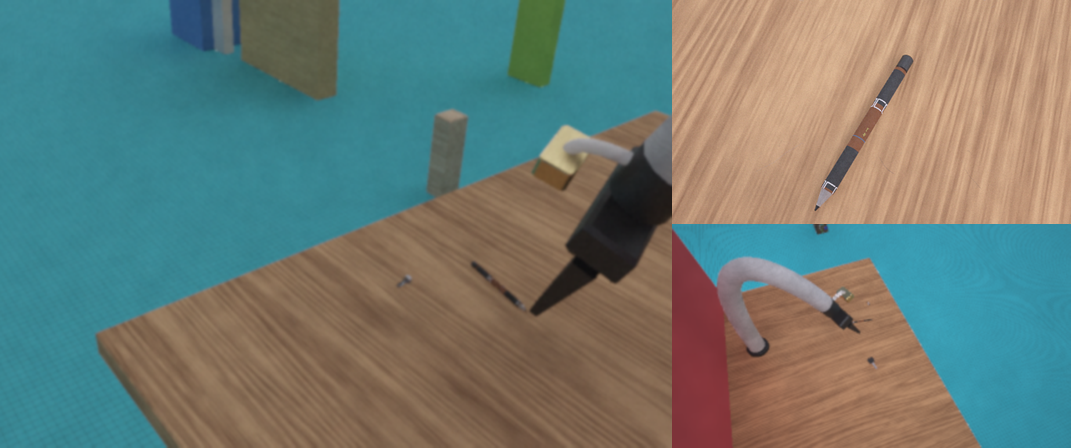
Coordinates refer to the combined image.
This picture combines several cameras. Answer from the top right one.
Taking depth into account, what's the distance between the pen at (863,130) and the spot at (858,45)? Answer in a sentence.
distance from the pen at (863,130) to the spot at (858,45) is roughly 5.5 cm
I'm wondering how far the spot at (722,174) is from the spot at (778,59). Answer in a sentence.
The straight-line distance between the spot at (778,59) and the spot at (722,174) is 6.9 cm.
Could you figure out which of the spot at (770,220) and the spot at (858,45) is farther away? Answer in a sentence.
Seen from the camera, of the spot at (770,220) and the spot at (858,45) the further one is the spot at (858,45).
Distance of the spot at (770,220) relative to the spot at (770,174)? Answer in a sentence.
The distance from the spot at (770,174) to the spot at (770,220) is 2.3 cm.
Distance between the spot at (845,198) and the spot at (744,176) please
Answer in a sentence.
The distance from the spot at (845,198) to the spot at (744,176) is 5.3 cm.
